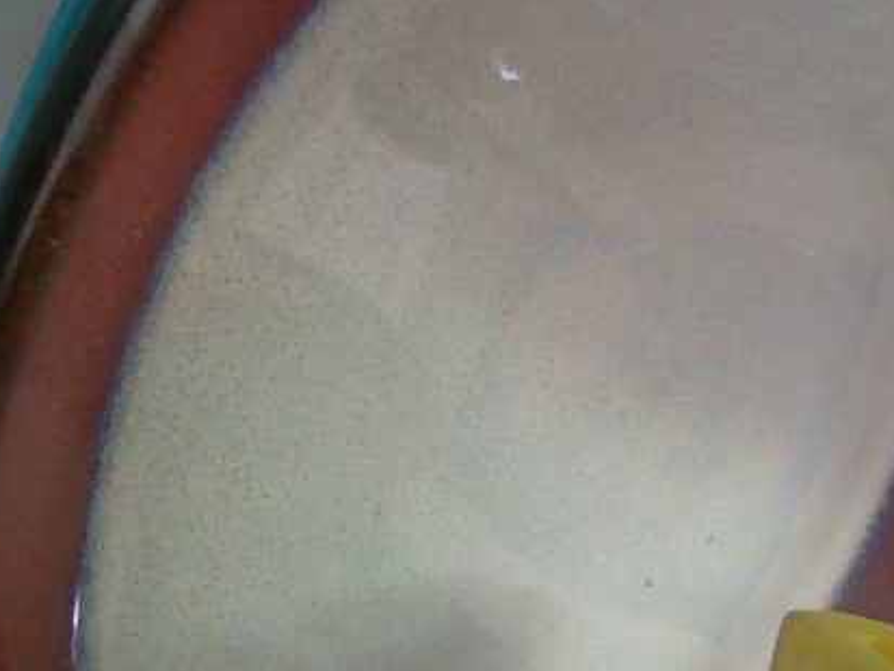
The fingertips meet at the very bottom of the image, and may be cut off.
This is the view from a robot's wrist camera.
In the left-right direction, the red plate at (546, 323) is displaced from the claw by 1.8 centimetres right.
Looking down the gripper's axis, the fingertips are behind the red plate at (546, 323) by 5.3 centimetres.
